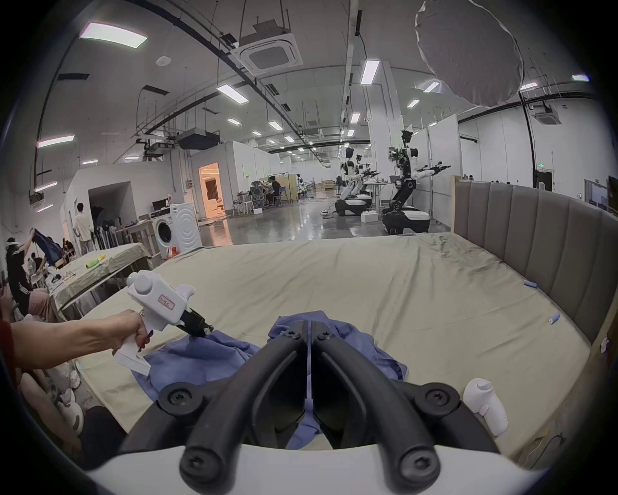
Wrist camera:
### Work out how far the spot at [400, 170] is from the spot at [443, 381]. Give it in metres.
2.76 metres

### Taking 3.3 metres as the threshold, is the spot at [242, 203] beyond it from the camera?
Yes

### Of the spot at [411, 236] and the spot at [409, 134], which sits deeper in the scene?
The spot at [409, 134]

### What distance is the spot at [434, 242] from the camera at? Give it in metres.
0.87 metres

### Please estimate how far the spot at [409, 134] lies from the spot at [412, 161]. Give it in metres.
0.49 metres

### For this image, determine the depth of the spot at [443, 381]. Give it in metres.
0.22 metres

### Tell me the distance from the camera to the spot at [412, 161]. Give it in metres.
2.01 metres

